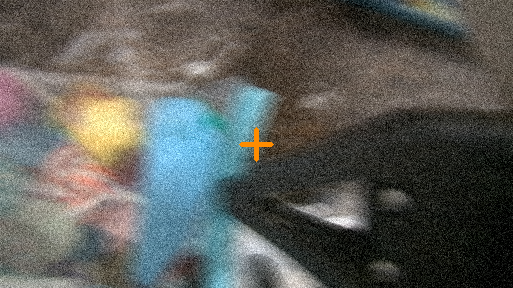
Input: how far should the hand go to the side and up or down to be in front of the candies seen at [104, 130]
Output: 1.8 inches left, then 2.4 inches up.
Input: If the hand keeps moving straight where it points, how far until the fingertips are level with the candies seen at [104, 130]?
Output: Roughly 0.4 inches.
